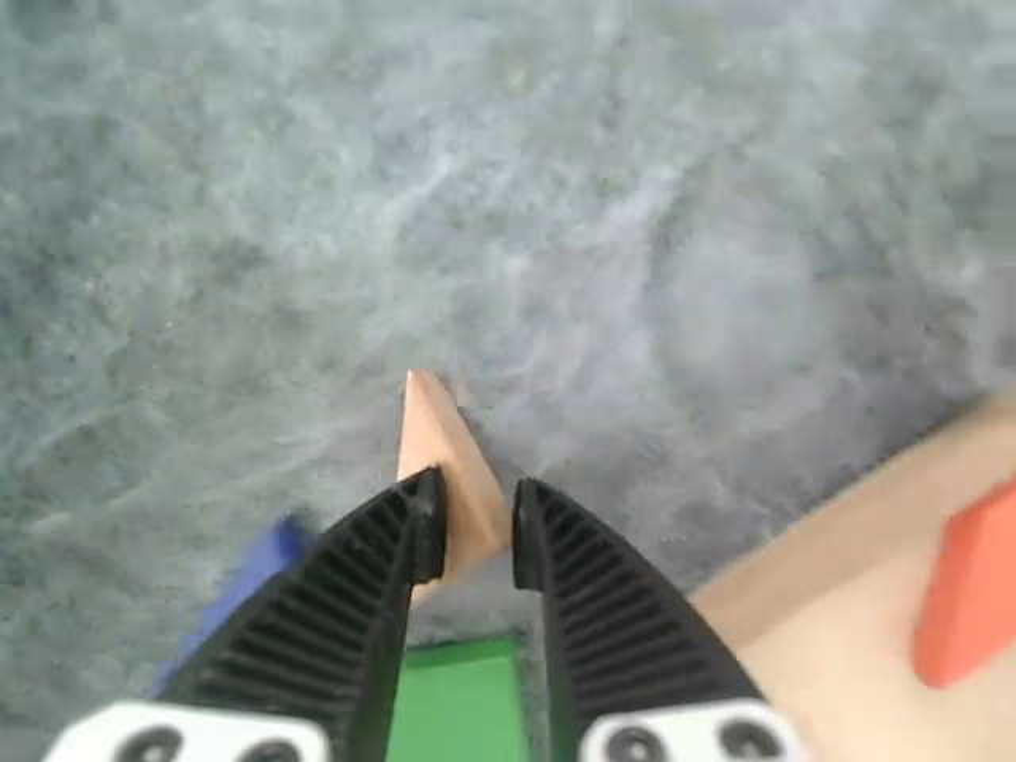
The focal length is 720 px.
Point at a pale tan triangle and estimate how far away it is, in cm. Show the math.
Position in the image: (435, 432)
Opposite edges: (439, 381), (463, 572)
Size in pixels = √((463 − 439)² + (572 − 381)²) = 193 px
True size ≈ 3.3 cm
Depth = focal length × true size / size in pixels = 720 × 3.3 / 193 = 12.3 cm
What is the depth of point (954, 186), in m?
0.12
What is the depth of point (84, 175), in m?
0.12
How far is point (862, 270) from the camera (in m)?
0.13
